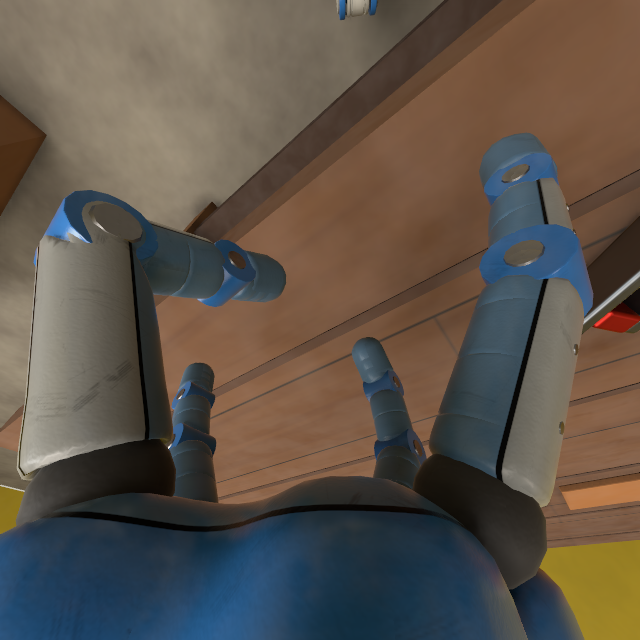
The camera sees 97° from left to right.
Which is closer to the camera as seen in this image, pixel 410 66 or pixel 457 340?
pixel 457 340

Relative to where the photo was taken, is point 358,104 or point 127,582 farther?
point 358,104

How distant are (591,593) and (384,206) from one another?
418.9 centimetres

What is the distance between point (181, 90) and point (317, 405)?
852mm

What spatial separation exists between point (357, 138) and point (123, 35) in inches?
34.48

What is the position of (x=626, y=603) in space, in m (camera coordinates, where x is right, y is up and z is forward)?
(2.597, -2.402, 2.369)

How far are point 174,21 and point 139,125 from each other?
0.250 meters

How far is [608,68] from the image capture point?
118 mm

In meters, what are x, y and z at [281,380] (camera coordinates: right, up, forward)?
(-0.037, -0.058, 0.268)

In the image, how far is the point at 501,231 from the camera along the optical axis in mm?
69

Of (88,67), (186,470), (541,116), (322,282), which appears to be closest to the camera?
(186,470)

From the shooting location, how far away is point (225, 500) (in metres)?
0.516

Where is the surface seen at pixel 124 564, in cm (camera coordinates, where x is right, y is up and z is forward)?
(-2.1, -2.6, 3.0)

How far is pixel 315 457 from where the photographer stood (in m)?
0.384

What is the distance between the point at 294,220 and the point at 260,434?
273mm

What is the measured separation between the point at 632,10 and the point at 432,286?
135mm

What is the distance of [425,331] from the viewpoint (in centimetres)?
22.2

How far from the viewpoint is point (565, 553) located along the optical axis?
273.1 centimetres

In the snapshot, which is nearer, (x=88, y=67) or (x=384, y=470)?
(x=384, y=470)

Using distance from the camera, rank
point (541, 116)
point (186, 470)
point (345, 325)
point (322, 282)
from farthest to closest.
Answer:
point (345, 325) → point (322, 282) → point (541, 116) → point (186, 470)

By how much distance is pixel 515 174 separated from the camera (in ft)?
0.253

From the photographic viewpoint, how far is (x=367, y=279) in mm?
190

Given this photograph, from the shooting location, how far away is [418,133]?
13.4cm
